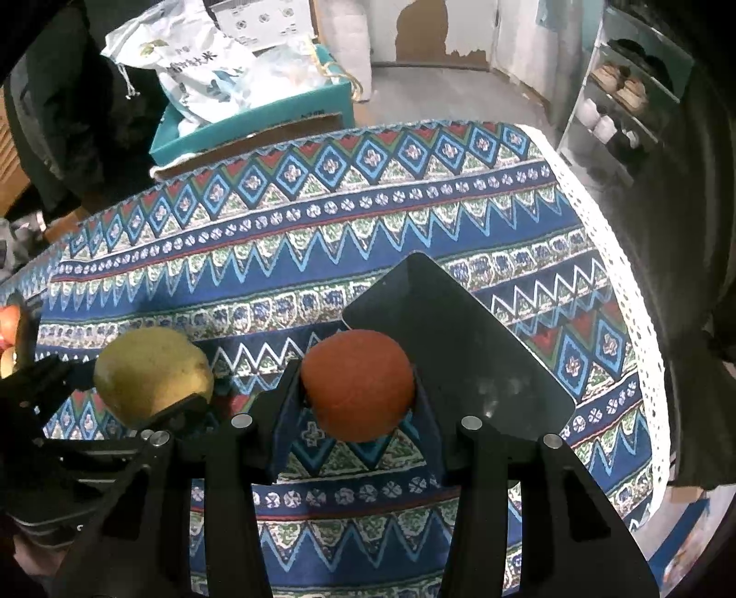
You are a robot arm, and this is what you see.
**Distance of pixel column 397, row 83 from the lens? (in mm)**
I'd estimate 1050 mm.

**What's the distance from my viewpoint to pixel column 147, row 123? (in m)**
Estimated at 0.399 m.

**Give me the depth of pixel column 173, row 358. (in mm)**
133 mm.

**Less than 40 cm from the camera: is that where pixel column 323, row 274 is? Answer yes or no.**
Yes.

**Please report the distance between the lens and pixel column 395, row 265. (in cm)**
It's roughly 20.1 cm from the lens.

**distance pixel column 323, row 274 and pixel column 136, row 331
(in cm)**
It comes to 13.5 cm.

